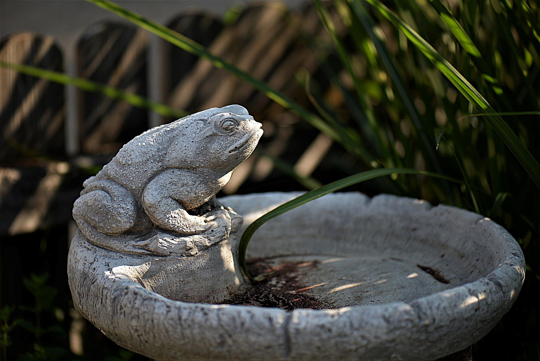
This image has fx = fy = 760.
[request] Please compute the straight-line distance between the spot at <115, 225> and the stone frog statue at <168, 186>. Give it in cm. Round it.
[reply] 5 cm
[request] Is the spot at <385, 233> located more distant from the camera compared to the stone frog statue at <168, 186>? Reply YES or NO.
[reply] YES
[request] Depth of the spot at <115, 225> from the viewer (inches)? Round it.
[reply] 24 in
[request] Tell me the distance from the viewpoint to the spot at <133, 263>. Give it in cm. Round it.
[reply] 60 cm
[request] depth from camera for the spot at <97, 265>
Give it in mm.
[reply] 593 mm
